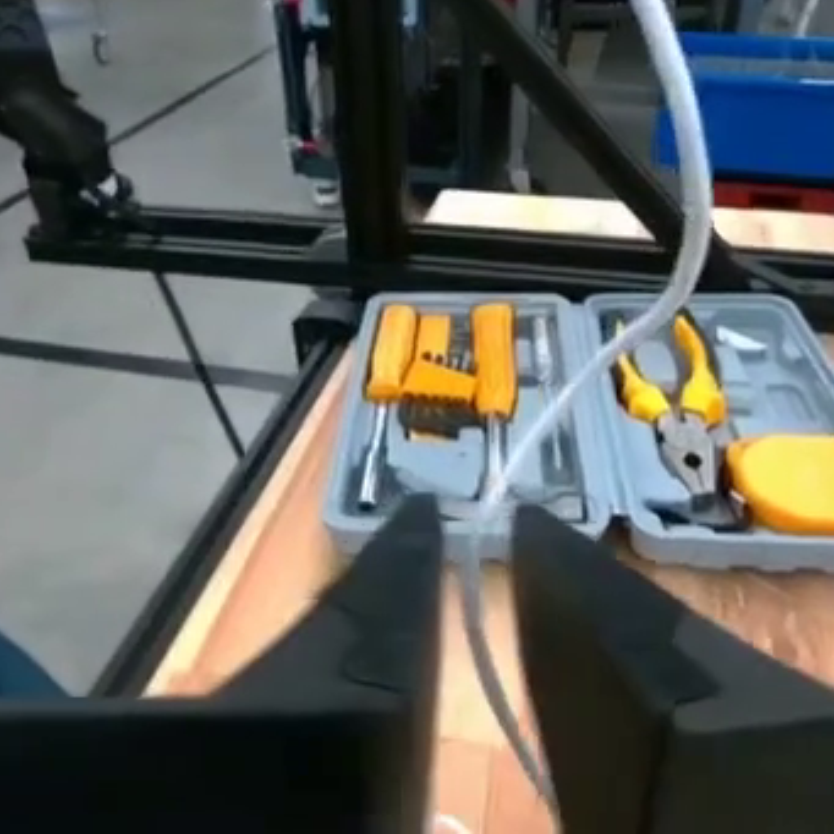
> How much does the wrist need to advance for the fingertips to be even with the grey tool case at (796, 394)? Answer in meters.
~0.285 meters
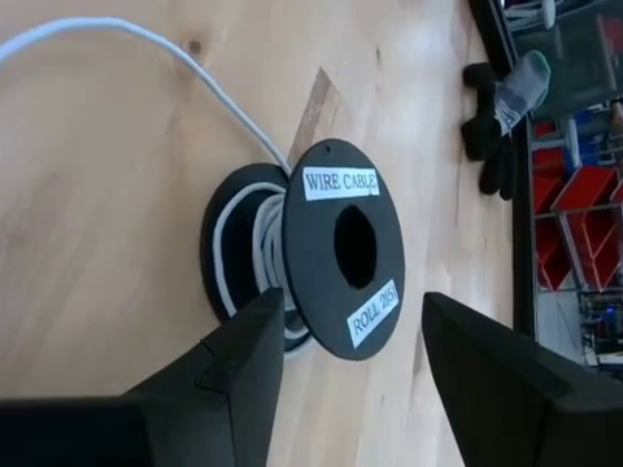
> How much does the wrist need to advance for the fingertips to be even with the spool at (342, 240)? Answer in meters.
~0.021 meters
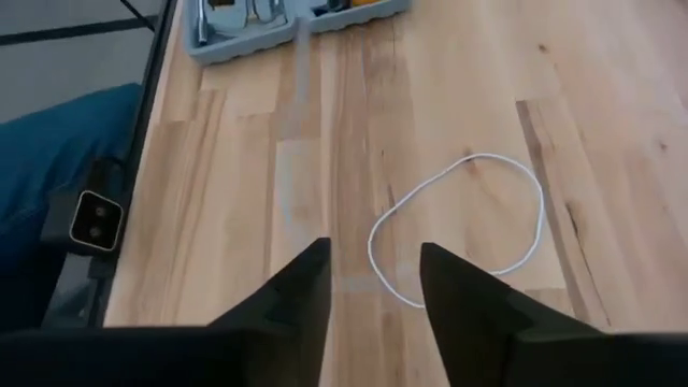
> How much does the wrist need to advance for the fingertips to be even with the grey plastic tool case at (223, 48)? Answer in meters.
~0.288 meters
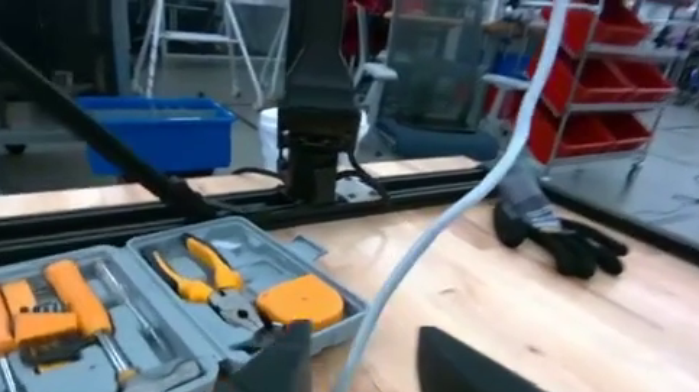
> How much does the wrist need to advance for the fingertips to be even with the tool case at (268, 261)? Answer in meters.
~0.303 meters
